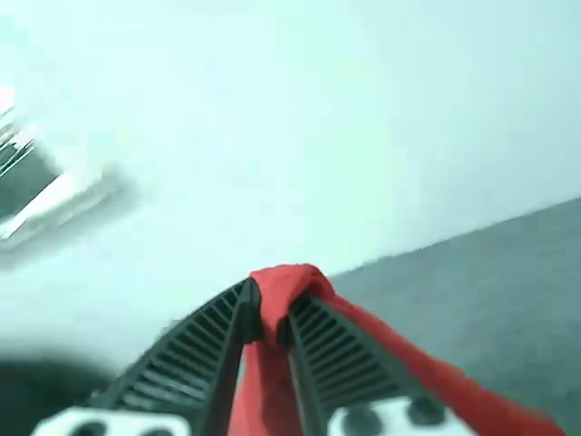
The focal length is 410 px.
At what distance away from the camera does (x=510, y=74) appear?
416mm

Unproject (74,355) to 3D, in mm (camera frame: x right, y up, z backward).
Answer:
(-417, -266, -801)

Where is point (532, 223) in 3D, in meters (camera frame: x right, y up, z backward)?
(0.278, -0.006, -0.469)

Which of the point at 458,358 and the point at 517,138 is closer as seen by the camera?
the point at 458,358

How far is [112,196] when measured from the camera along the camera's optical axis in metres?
0.57

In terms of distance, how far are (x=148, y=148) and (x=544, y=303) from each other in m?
0.47

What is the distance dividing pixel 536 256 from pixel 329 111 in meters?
0.27

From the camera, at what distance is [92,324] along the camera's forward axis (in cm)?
74.2

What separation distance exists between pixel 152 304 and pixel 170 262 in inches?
4.28

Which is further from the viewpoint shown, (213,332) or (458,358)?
(458,358)

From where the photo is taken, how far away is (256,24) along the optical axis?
42.5 cm

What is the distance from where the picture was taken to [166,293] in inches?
26.54

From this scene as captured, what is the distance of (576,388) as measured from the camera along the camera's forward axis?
0.33 metres

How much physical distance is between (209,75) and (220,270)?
0.29 meters

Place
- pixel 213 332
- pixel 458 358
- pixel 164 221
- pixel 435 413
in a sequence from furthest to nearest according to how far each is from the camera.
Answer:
pixel 164 221
pixel 458 358
pixel 213 332
pixel 435 413

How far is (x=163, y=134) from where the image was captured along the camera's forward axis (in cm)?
50.7

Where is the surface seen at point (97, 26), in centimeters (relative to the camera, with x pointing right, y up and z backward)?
(-20.8, 20.8, -44.6)

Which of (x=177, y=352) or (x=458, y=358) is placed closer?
(x=177, y=352)

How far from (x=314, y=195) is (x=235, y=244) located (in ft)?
0.47

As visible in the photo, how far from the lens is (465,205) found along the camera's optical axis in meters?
0.51

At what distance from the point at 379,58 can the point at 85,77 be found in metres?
0.33

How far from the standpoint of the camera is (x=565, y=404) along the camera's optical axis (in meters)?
0.32

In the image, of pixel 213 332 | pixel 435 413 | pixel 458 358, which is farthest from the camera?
pixel 458 358
